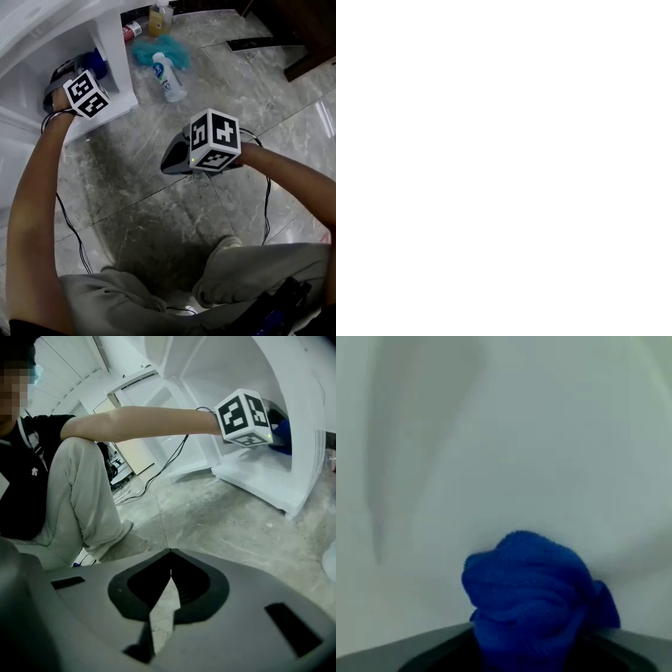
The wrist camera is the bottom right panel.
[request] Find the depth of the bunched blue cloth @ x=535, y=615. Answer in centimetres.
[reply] I'd estimate 6.1 centimetres.
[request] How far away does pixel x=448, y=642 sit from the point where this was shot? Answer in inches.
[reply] Looks like 2.3 inches.
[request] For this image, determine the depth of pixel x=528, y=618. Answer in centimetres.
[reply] Approximately 6.1 centimetres.
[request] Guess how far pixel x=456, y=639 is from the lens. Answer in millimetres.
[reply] I'd estimate 62 millimetres.
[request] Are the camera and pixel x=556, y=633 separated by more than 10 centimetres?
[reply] No
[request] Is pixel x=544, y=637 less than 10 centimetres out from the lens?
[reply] Yes
